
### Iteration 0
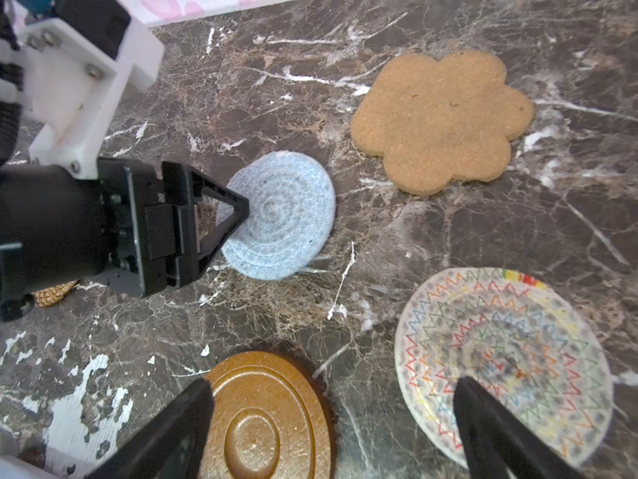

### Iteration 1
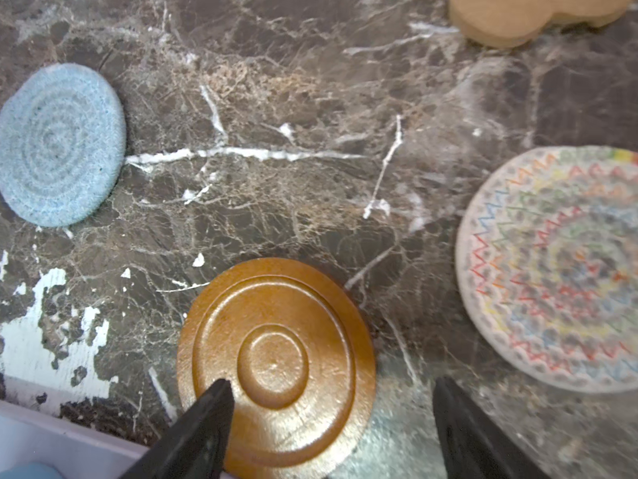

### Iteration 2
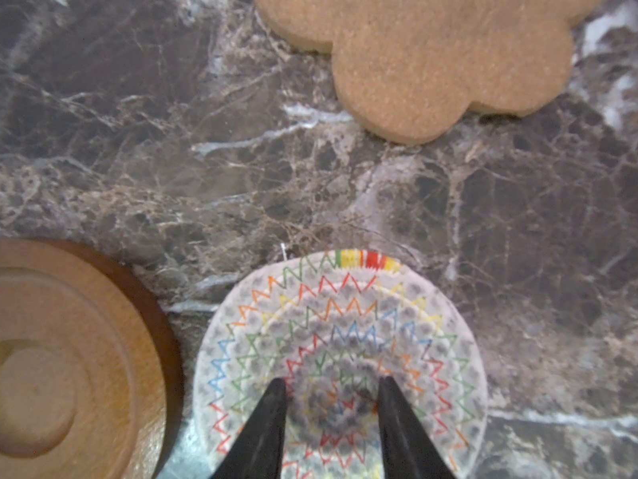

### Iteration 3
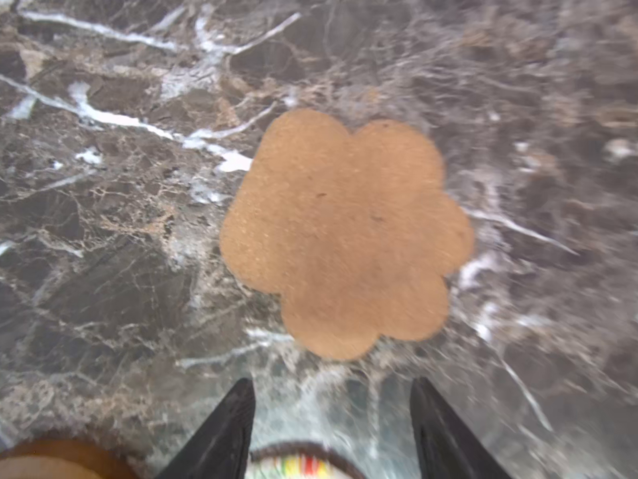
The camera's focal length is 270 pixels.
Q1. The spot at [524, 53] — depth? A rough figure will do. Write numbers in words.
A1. One hundred forty-seven millimetres.

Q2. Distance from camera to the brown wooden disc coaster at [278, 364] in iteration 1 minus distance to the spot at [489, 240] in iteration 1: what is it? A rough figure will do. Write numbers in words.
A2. Twenty-five millimetres.

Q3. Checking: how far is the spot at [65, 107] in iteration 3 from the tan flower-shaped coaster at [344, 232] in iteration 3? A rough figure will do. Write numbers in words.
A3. One hundred fifty-seven millimetres.

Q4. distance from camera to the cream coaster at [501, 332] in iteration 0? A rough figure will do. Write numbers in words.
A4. One hundred fifty millimetres.

